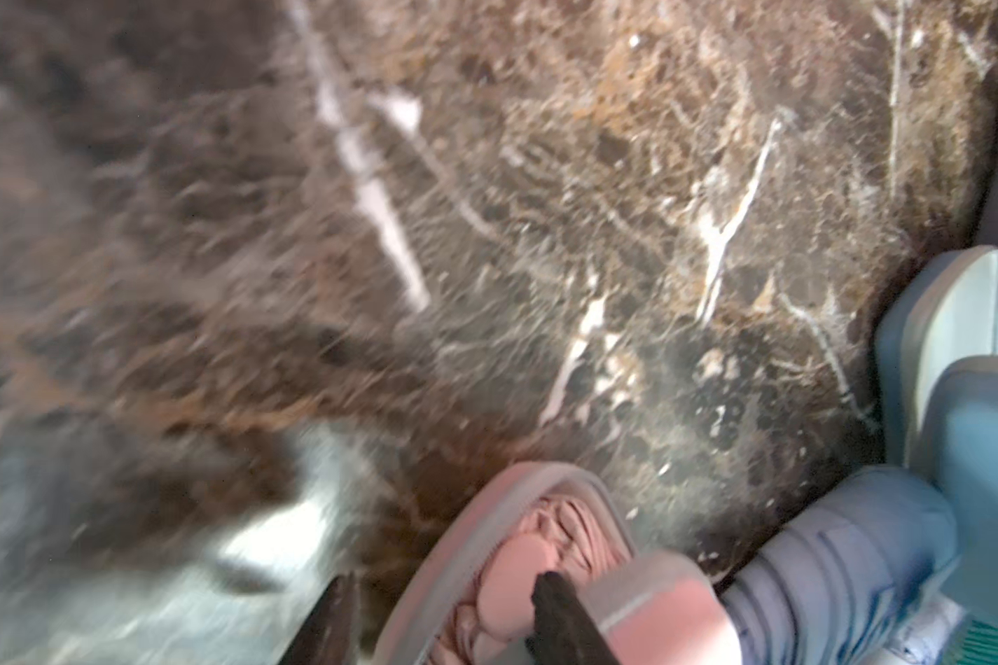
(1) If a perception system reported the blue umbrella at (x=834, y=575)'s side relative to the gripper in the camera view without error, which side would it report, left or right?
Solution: right
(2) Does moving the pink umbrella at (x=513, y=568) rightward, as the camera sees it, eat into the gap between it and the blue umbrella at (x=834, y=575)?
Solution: yes
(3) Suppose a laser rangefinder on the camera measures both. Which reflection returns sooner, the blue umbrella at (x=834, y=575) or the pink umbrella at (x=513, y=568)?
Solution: the pink umbrella
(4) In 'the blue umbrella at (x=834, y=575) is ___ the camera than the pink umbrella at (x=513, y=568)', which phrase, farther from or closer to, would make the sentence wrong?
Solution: closer to
